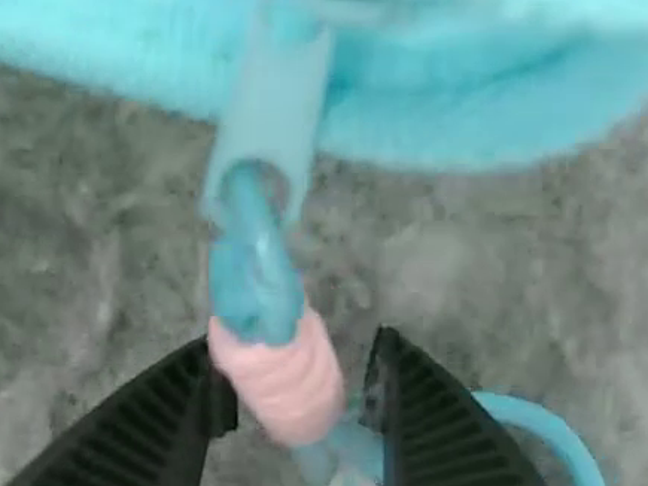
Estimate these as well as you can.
> Looking at this photo, what's the depth of pixel (532, 255)? In cm, please.
I'd say 15.5 centimeters.
> ok so pixel (124, 456) and pixel (645, 221), which one is further away from the camera in this shot
Pixel (645, 221) sits farther back.
> What's the distance from my viewpoint to pixel (157, 318)? In cm, please.
I'd say 13.5 centimeters.
> What's the z-distance of pixel (565, 367) from the camera? In cm, please.
Roughly 15.5 centimeters from the viewpoint.
> What's the depth to pixel (578, 470)? In cm, please.
Estimated at 15.2 centimeters.
> is pixel (638, 227) closer than 22 centimeters to the camera
Reply YES or NO.
YES
